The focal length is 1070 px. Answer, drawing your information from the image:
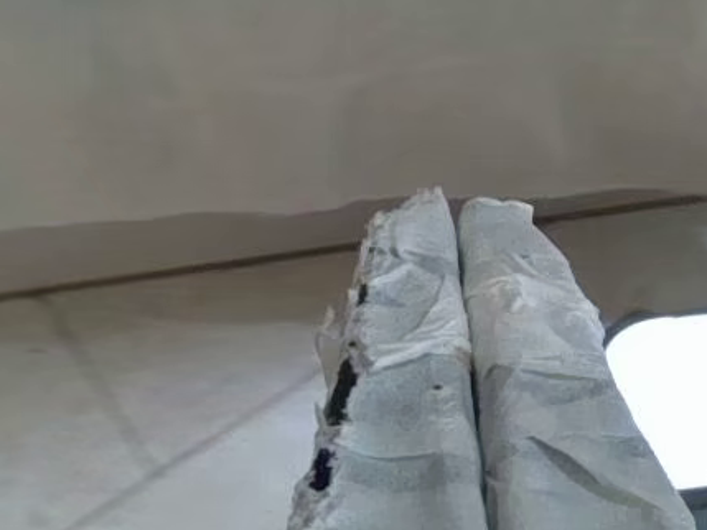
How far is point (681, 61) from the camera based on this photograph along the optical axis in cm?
44.8

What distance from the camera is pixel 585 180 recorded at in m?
0.529

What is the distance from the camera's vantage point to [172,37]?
387mm

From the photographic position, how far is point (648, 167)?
524 mm

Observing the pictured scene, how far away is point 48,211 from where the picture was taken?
1.641ft

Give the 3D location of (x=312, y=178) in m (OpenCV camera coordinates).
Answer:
(-0.018, -0.039, 0.494)

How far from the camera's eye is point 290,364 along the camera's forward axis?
0.779 meters

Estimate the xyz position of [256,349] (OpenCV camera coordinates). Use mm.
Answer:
(-69, 62, 777)

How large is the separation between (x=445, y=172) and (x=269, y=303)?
31.2cm

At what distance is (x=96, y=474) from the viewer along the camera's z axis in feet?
2.437

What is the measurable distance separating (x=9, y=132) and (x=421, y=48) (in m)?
0.166

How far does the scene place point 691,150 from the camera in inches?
20.16

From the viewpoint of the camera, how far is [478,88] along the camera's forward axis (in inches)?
17.42

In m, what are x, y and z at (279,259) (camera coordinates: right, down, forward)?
(-0.053, -0.004, 0.795)

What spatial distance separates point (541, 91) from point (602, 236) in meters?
0.381
